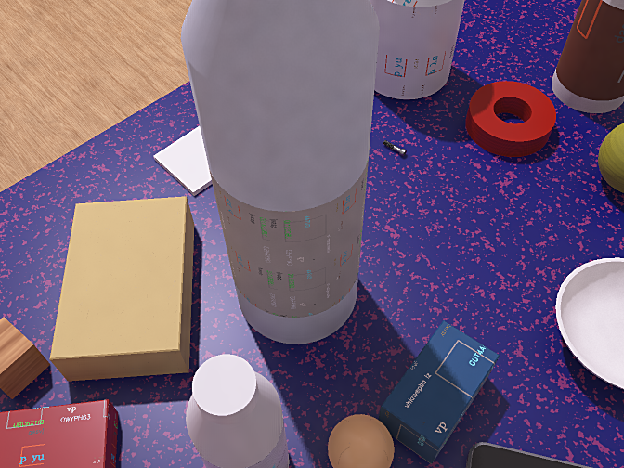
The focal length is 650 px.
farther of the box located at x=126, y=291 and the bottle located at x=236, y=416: The box
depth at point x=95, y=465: 384 mm
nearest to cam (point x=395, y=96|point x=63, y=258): Point x=63, y=258
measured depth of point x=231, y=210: 345 mm
